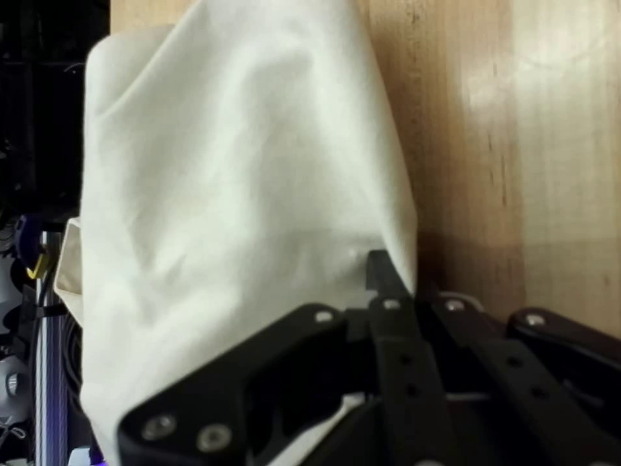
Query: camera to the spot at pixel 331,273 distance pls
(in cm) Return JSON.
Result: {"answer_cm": 16.8}
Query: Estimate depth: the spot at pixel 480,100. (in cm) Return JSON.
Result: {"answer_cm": 16.1}
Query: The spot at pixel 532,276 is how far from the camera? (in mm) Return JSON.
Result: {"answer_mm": 149}
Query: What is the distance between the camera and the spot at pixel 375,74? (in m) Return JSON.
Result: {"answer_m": 0.156}
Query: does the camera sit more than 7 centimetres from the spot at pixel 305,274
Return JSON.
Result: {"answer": true}
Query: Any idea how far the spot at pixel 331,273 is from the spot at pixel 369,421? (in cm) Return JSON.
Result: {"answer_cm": 8.4}
